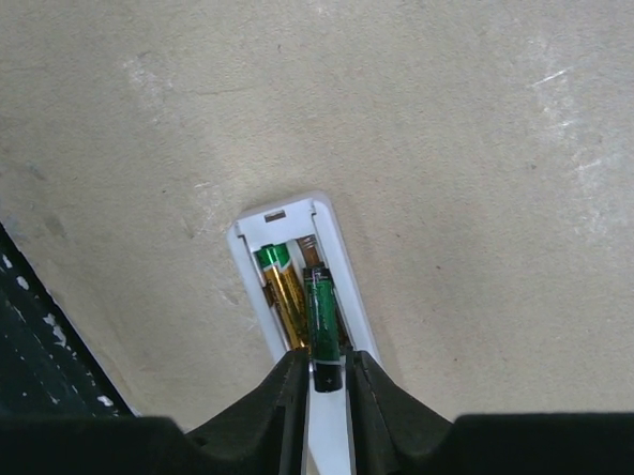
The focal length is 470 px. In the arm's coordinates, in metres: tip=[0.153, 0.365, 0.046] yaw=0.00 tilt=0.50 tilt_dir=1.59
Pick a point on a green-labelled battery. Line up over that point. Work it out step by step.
Green-labelled battery: pixel (317, 277)
Going straight down, the gripper lands at: (328, 334)
Gap right in the picture ≈ -0.004 m
Gap up in the picture ≈ 0.018 m
Picture right, in the arm's axes = (cos(yaw), sin(yaw)) = (cos(0.00), sin(0.00)) = (1.000, 0.000)
Picture up, in the arm's axes = (-sin(yaw), cos(yaw)) = (0.000, 1.000)
Move = gap right × picture right + gap up × picture up = -0.004 × (1.000, 0.000) + 0.018 × (0.000, 1.000) = (-0.004, 0.018) m
New position = tip + move = (0.153, 0.365) + (-0.004, 0.018) = (0.149, 0.383) m
Length of the move = √((-0.004)² + 0.018²) = 0.018 m
Already lined up (within 0.02 m)? 0.018 < 0.02, so yes
